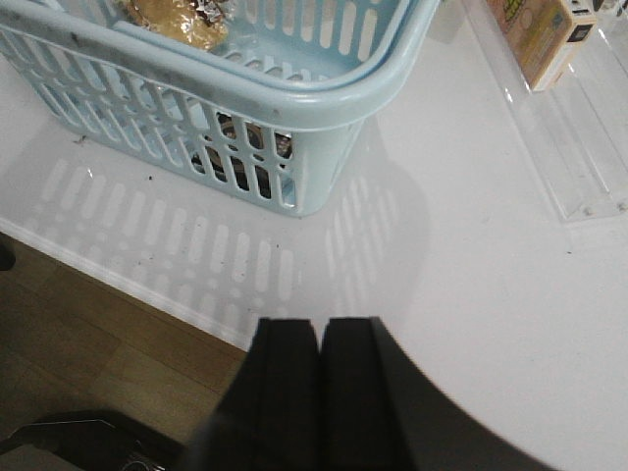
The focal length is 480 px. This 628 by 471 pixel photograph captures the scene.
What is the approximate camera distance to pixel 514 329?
0.37m

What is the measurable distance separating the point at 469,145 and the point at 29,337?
3.601 ft

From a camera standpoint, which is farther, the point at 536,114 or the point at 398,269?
the point at 536,114

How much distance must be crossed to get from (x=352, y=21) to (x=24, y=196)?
32.0cm

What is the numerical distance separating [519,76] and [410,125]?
131 millimetres

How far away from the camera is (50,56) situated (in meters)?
0.31

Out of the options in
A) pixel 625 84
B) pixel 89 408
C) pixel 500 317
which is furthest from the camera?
pixel 89 408

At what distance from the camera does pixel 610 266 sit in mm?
397

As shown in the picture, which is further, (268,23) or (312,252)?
(268,23)

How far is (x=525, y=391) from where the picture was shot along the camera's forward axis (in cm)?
35.0

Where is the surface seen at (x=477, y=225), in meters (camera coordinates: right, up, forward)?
(0.141, -0.001, 0.410)

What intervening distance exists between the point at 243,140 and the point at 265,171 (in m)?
0.05

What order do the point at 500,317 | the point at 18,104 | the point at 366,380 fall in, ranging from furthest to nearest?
the point at 18,104 > the point at 500,317 > the point at 366,380

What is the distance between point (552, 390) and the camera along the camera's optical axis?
351 mm

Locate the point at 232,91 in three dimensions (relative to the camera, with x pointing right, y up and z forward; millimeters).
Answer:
(-37, 62, 228)

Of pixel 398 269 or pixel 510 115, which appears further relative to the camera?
pixel 510 115

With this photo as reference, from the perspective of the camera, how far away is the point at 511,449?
69mm

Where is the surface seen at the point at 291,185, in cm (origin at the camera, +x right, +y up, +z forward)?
(-1.4, 2.8, 35.8)

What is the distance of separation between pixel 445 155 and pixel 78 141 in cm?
32.8

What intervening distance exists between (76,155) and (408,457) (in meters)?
0.43

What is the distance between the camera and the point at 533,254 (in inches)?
15.70

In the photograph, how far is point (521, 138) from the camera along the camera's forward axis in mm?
453

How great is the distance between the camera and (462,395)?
34.7 cm
